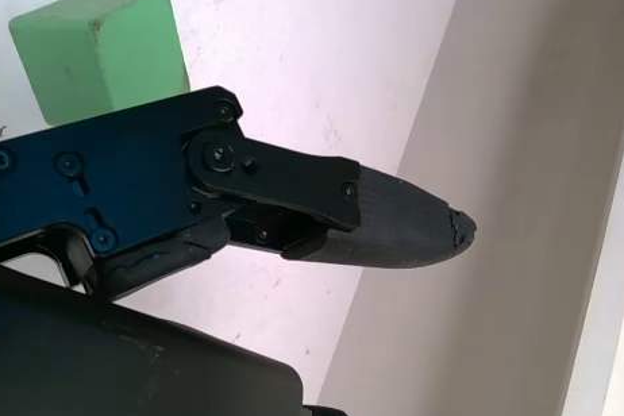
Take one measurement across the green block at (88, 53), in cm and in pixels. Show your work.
Real span ≈ 6.8 cm
Edge pixels: (25, 70), (178, 31)
Span in pixels = √((178 - 25)² + (70 - 31)²) = 158 px
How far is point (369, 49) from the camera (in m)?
0.56
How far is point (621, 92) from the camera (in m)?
0.80
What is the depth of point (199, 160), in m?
0.09
